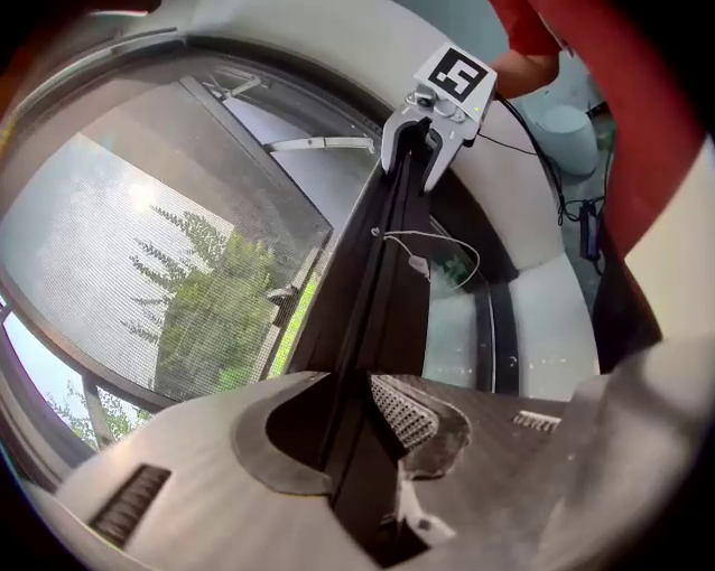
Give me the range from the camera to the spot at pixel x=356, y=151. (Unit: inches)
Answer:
14.9 inches
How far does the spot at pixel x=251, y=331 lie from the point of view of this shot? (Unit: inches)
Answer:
15.2 inches
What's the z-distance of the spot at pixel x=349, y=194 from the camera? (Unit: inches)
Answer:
20.4 inches
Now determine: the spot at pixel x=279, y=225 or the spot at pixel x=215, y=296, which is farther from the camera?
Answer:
The spot at pixel x=279, y=225
